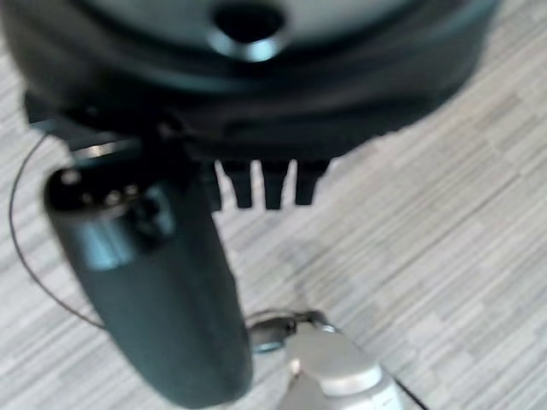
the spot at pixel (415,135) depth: 66.2 cm
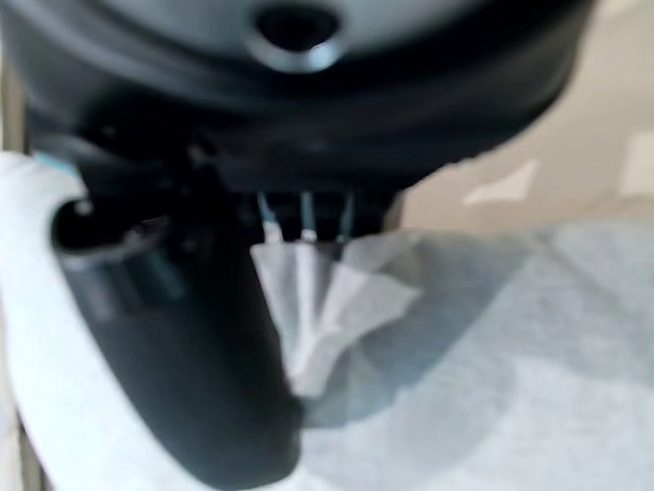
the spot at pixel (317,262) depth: 12.4 cm
